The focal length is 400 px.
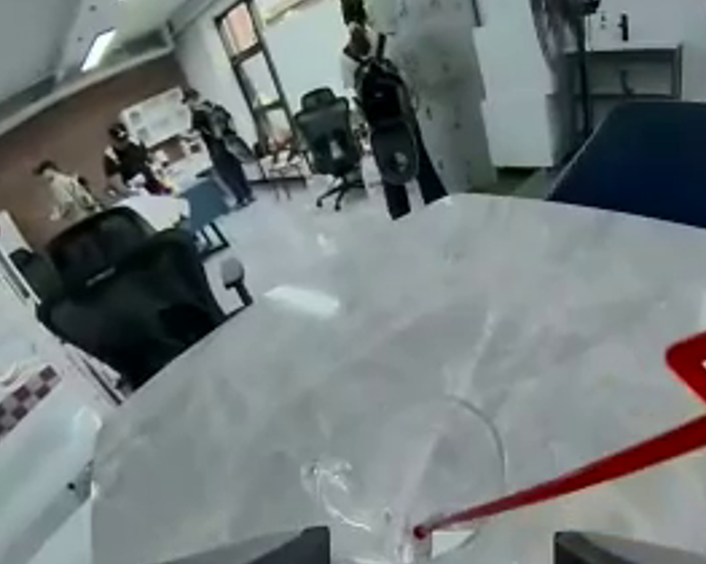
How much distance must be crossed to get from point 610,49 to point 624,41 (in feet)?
1.10

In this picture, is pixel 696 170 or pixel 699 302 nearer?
pixel 699 302

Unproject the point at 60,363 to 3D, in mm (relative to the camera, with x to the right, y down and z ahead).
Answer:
(-952, 236, 1197)

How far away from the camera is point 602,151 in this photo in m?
0.61

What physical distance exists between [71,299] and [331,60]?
4863 mm

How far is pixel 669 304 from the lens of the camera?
33.8 cm

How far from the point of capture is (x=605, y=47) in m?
2.35

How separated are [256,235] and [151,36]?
145.92 inches

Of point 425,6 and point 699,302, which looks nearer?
point 699,302

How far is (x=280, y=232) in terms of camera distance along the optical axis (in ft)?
15.62

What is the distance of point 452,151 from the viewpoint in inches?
141.21

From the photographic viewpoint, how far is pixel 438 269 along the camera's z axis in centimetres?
51.5

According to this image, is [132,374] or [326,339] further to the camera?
[132,374]

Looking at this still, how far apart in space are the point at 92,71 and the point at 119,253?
18.791ft

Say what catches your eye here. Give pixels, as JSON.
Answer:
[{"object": "cup", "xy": [377, 495]}, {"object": "star stick", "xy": [591, 479]}]

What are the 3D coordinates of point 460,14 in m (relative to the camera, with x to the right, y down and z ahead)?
(0.746, -2.093, 2.820)

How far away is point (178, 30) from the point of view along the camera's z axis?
19.123ft

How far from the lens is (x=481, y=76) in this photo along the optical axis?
2.96 m
